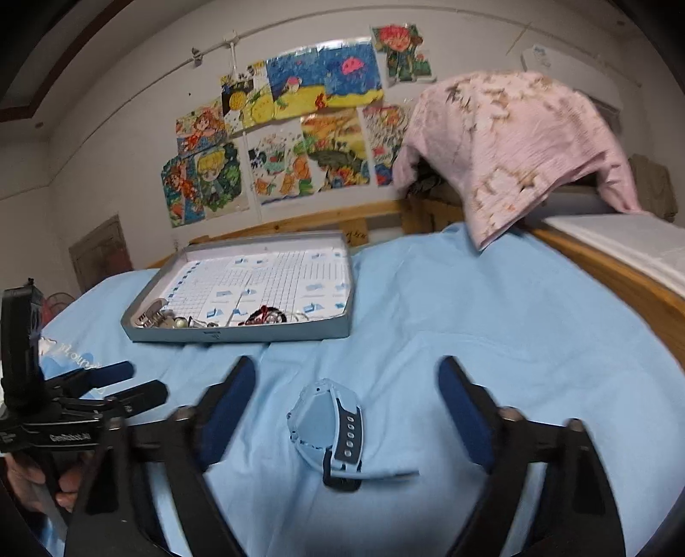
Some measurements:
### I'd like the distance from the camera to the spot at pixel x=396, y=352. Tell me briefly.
It's roughly 21.1 centimeters from the lens.

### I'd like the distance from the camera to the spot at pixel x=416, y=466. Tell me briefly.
It's roughly 11.1 centimeters from the lens.

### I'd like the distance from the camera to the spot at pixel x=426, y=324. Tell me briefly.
It's roughly 22.4 centimeters from the lens.

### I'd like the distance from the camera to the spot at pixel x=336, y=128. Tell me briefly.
It's roughly 99.2 centimeters from the lens.

